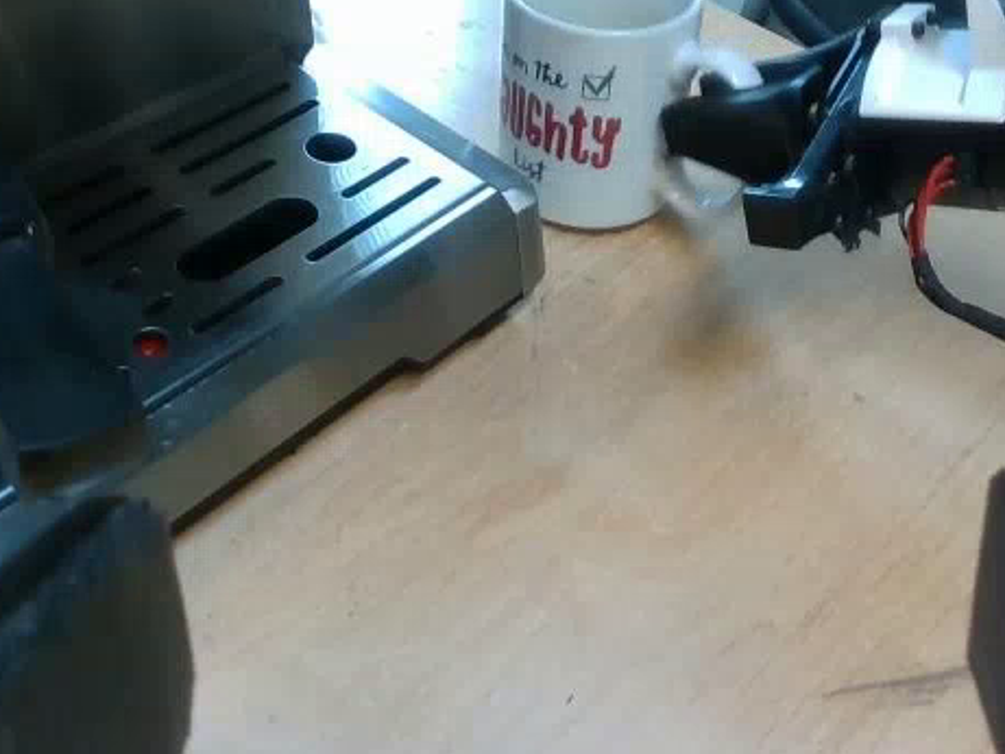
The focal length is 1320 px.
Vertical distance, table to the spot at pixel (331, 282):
6 centimetres.
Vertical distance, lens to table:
36 centimetres.
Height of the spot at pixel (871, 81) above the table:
13 centimetres.
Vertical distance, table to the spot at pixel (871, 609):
0 centimetres.
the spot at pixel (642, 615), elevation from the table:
0 centimetres.
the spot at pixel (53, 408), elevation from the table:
19 centimetres.
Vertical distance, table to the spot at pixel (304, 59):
6 centimetres.
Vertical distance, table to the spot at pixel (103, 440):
19 centimetres.
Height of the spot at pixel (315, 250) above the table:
6 centimetres.
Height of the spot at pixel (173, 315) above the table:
6 centimetres.
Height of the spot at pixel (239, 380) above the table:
5 centimetres.
